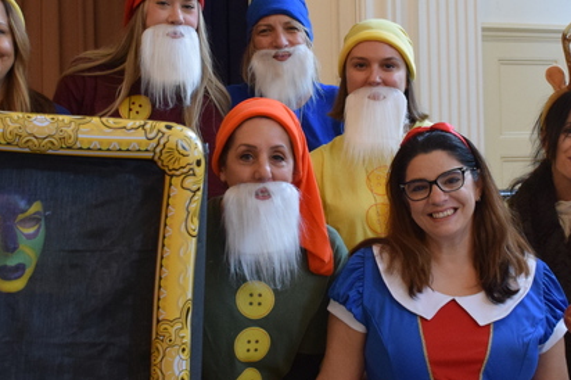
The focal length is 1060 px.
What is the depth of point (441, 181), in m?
2.125
